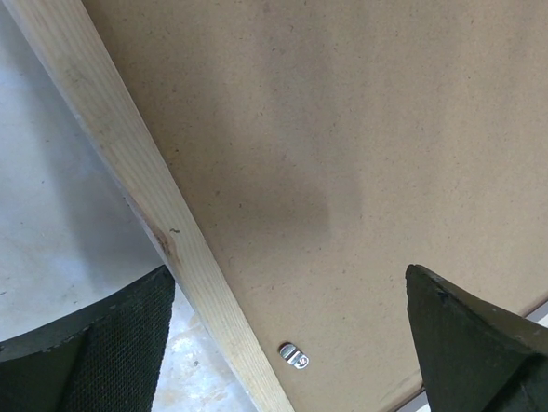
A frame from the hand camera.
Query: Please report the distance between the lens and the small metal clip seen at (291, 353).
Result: 8in
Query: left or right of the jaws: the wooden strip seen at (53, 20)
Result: left
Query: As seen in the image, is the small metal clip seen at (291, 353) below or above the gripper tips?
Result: below
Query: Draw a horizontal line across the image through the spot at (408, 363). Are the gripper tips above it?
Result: yes
